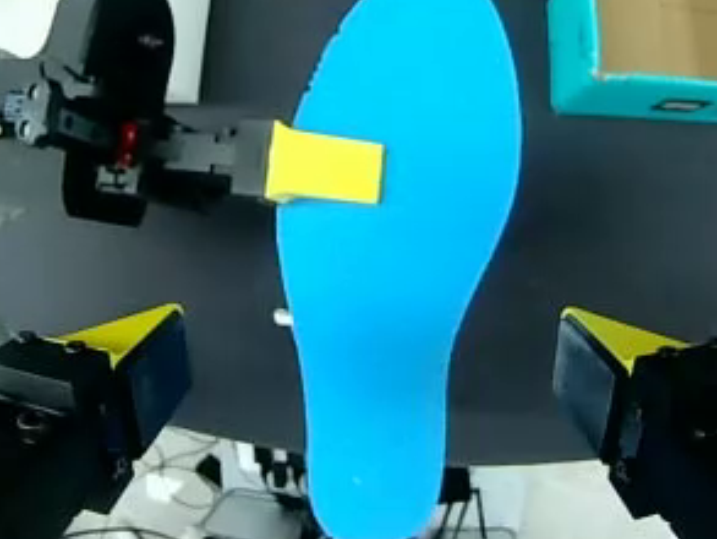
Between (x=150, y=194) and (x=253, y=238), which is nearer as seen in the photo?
(x=150, y=194)

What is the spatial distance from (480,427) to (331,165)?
47.4 centimetres

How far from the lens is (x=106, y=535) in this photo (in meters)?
1.567

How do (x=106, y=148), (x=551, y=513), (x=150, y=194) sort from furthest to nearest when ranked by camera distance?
(x=551, y=513) > (x=150, y=194) > (x=106, y=148)

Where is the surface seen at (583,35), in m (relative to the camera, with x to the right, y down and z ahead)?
(0.197, -0.194, 0.385)

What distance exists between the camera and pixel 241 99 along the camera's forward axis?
0.561 m

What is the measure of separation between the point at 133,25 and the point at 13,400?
0.182 m

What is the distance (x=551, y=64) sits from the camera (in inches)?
19.83

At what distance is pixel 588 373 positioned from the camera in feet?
0.318

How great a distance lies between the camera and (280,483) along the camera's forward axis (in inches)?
50.06

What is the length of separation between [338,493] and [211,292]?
1.335ft

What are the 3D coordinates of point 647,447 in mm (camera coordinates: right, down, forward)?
(46, 32, 73)

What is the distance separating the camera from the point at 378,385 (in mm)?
204

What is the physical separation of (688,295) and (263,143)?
1.812 feet

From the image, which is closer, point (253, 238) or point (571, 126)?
point (571, 126)

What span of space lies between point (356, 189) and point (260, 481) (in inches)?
50.78

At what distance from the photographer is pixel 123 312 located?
2.004 ft

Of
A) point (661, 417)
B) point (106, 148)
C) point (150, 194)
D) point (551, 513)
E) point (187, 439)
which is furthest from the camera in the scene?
point (187, 439)

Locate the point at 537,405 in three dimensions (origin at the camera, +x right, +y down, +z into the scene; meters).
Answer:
(0.198, 0.164, 0.559)

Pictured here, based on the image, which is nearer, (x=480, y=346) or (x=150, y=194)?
(x=150, y=194)

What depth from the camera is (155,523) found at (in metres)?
1.521

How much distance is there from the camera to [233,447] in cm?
132.1

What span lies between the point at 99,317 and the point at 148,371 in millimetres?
600
